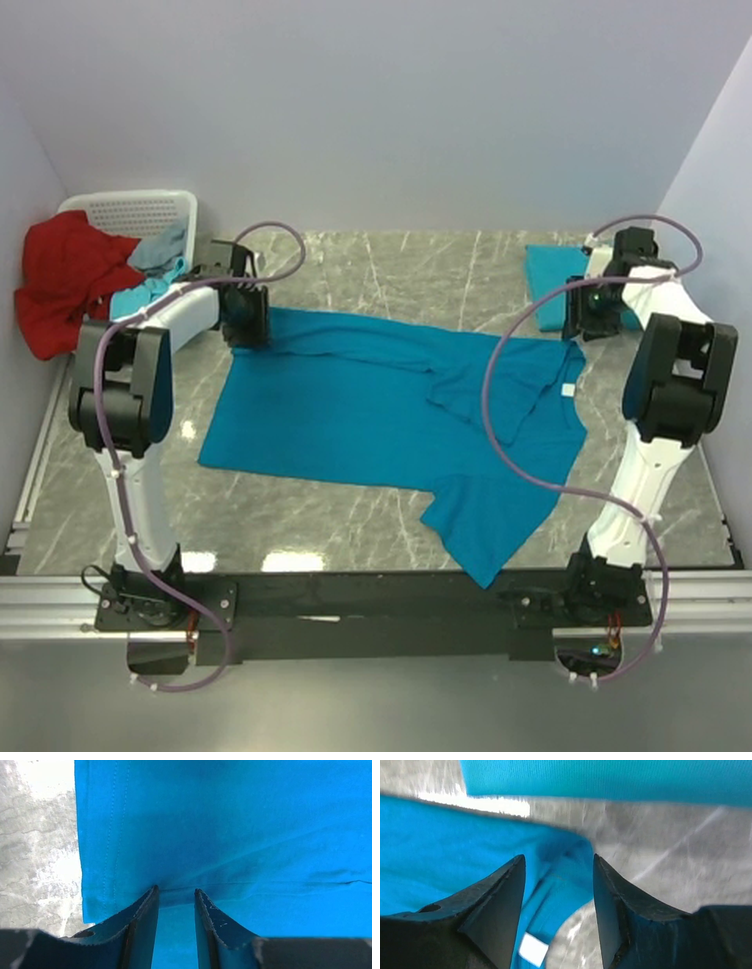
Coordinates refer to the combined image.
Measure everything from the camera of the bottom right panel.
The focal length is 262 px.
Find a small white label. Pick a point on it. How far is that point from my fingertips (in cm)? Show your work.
Where the fingertips would meet: pixel (558, 861), depth ≈ 14.9 cm
Small white label: pixel (531, 950), depth ≈ 21.4 cm
Ahead = object depth - fingertip depth = 21.4 - 14.9 = 6.5 cm
Right of the fingertips ≈ -2.4 cm
Down from the fingertips ≈ 8.1 cm
Distance = √(ahead² + right² + down²) = √(6.5² + (-2.4)² + 8.1²) = 10.7 cm
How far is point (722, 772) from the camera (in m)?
0.11
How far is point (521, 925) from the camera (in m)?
0.20
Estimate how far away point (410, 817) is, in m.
0.18
